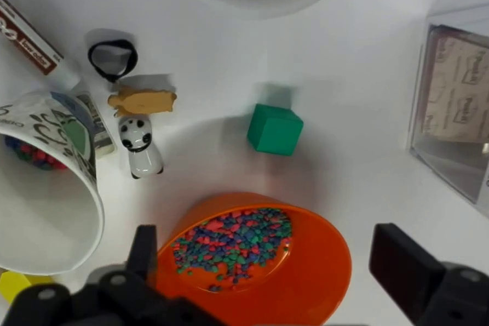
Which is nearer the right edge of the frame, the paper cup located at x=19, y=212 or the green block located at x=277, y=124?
the green block
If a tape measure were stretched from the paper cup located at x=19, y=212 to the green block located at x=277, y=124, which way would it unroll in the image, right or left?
right
